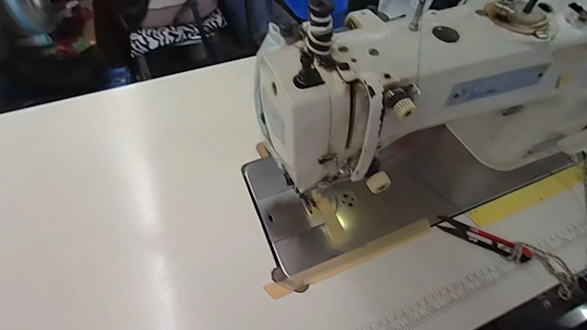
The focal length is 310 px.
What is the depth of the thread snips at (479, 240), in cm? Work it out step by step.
Opposite edges: (436, 216), (533, 255)
True span ≈ 12.7 cm
Span in the image = √((533 − 436)² + (255 − 216)²) = 105 px
Depth = focal length × true span / span in the image = 310 × 12.7 / 105 = 37.5 cm
